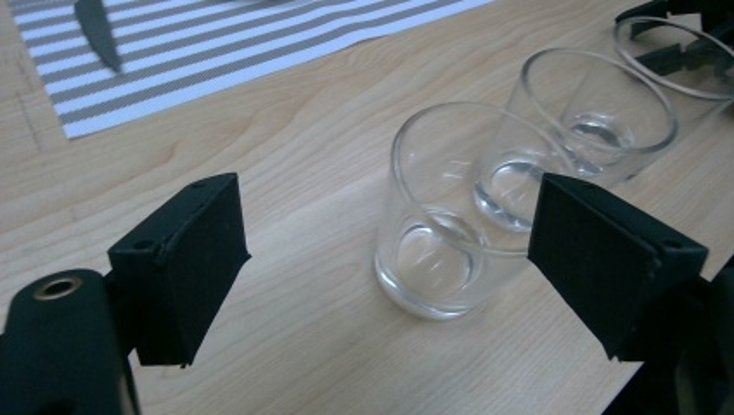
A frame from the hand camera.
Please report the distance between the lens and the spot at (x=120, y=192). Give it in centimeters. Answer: About 21.3 centimeters.
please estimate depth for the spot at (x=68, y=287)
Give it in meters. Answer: About 0.064 meters.
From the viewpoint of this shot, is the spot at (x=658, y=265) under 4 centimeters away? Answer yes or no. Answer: no
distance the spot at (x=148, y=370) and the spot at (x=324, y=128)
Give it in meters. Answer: Around 0.172 meters.
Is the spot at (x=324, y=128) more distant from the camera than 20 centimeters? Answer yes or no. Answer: yes
